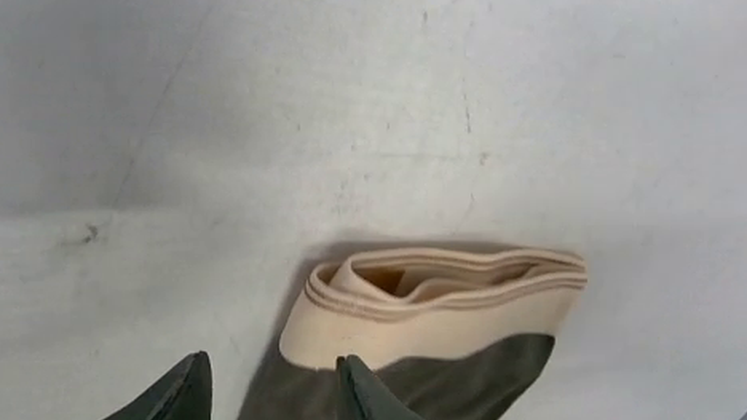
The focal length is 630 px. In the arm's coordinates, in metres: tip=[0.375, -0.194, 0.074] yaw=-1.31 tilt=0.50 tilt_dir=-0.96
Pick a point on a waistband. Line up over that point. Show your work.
Waistband: at (444, 302)
Going straight down, the gripper lands at: (195, 235)
Offset right in the image ≈ 0.084 m
Offset up in the image ≈ -0.044 m
Image right, in the arm's axes = (cos(yaw), sin(yaw)) = (cos(-1.31), sin(-1.31)) = (0.258, -0.966)
Image up, in the arm's axes = (-sin(yaw), cos(yaw)) = (0.966, 0.258)
Move = offset right × image right + offset up × image up = 0.084 × (0.258, -0.966) + (-0.044) × (0.966, 0.258) = (-0.021, -0.092) m
New position = tip + move = (0.375, -0.194) + (-0.021, -0.092) = (0.354, -0.286) m
Distance to move = √((-0.021)² + (-0.092)²) = 0.094 m
Lined up before the move (within 0.02 m)? 0.094 ≥ 0.02, so no
